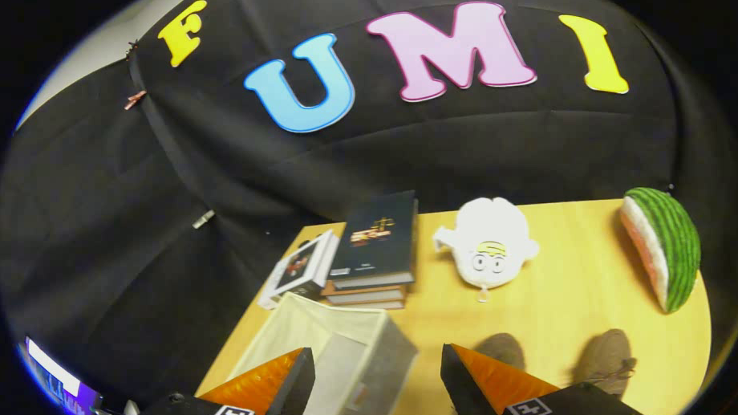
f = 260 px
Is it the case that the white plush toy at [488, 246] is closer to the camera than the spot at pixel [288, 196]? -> Yes
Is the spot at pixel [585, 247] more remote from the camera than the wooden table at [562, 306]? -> Yes
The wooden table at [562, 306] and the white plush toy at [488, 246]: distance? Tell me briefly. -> Roughly 0.184 m.
